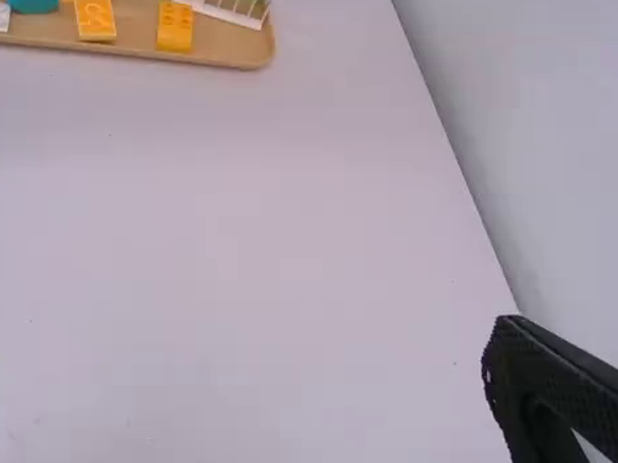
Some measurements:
Which way, left or right, should you tell someone standing behind the camera and facing the same way to turn so the yellow studded block @ <175, 33> is straight ahead? Return JSON.
=> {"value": "left"}
Left or right: which direction should I push the yellow studded block @ <175, 33> to close its gap with the photo's centre line? Return JSON.
=> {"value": "right"}
